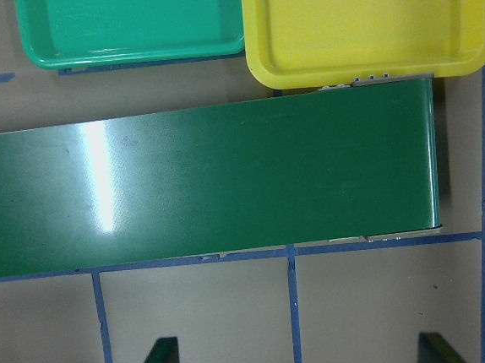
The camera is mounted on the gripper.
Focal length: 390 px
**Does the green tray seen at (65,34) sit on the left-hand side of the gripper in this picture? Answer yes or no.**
yes

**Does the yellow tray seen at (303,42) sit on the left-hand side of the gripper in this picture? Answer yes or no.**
no

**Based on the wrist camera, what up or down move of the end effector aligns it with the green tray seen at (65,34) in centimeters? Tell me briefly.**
Should be 21.6 centimeters up.

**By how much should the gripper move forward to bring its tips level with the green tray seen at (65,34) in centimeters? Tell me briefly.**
Around 30.7 centimeters forward.

